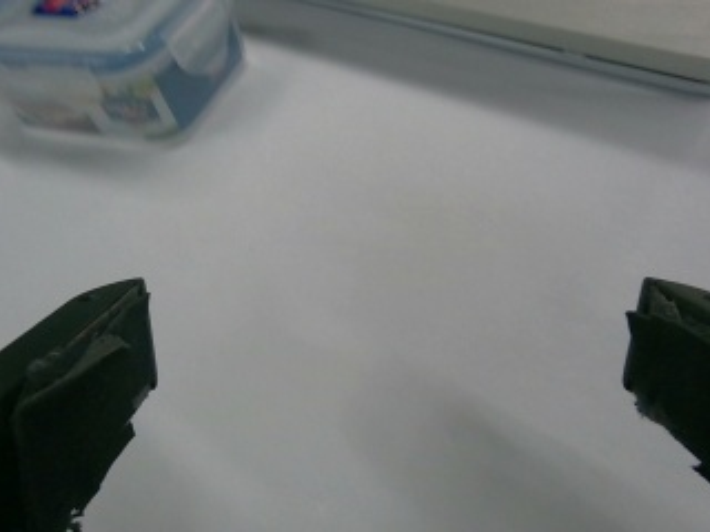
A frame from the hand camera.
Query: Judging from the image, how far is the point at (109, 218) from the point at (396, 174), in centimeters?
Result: ~12.2 cm.
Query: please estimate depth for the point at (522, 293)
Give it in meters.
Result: ~0.155 m.
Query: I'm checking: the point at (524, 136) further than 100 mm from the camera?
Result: Yes.
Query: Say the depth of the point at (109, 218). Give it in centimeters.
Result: ~20.1 cm.
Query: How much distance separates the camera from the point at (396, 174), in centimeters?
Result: ~19.4 cm.
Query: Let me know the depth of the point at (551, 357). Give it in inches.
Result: ~5.6 in.
